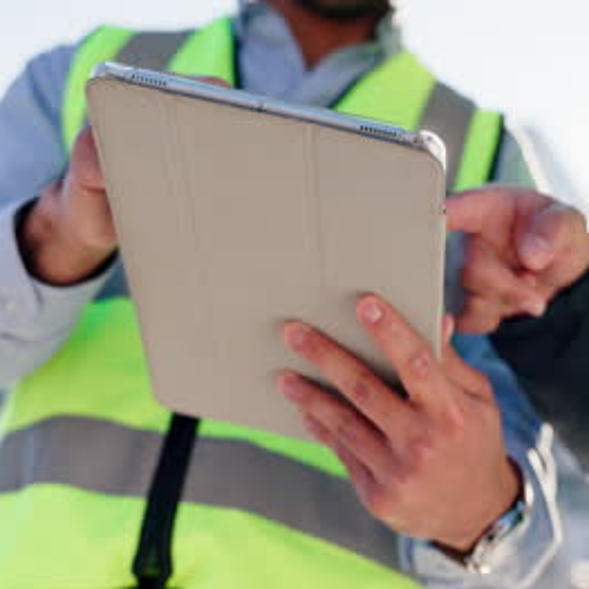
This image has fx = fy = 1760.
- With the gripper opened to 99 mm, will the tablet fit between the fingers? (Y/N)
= N
